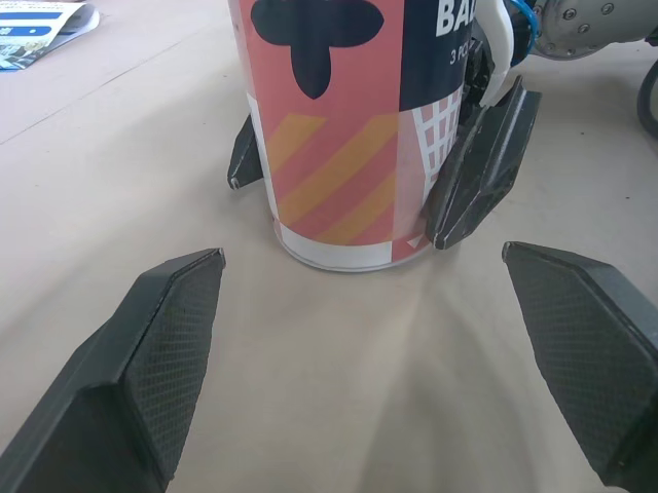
Distance of point 259,28 from camera < 0.2 metres?
[a] No
[b] Yes
=> [b]
Estimate the true distance between point 234,329 and point 158,257.
[a] 0.021 metres
[b] 0.046 metres
=> [b]
Now find how far point 408,166 is from point 419,207.
=> 0.017 metres
For the log: distance between point 193,294 and point 259,28?
[a] 0.031 metres
[b] 0.008 metres
[c] 0.015 metres
[d] 0.061 metres
=> [d]
Next: point 250,69 or point 158,257, which is closer to the camera?
[a] point 158,257
[b] point 250,69
=> [b]
Estimate depth: point 234,329.
[a] 0.063 metres
[b] 0.120 metres
[c] 0.227 metres
[d] 0.034 metres
=> [b]
Estimate how far from the lens point 408,166 is.
[a] 0.019 metres
[b] 0.062 metres
[c] 0.111 metres
[d] 0.034 metres
=> [c]
